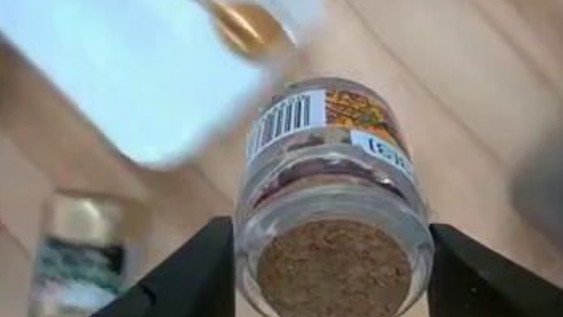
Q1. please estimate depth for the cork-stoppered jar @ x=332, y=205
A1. About 9.3 cm

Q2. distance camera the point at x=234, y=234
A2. About 9.7 cm

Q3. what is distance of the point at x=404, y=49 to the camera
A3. About 35.6 cm

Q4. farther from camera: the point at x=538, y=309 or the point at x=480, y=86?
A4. The point at x=480, y=86

